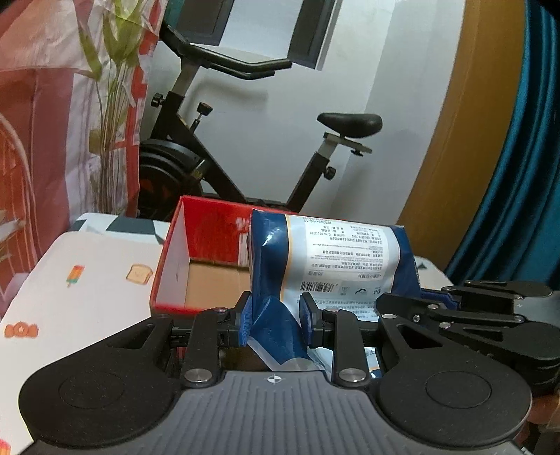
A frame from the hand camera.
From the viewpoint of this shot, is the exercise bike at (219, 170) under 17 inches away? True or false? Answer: false
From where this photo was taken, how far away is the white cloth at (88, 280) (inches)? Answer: 13 inches, roughly.
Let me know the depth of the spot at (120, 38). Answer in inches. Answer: About 15 inches.
